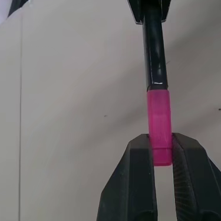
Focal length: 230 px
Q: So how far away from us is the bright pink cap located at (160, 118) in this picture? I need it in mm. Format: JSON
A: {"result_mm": 99}
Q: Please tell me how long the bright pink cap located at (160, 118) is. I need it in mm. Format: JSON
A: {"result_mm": 33}
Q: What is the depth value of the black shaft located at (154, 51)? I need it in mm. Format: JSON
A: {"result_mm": 109}
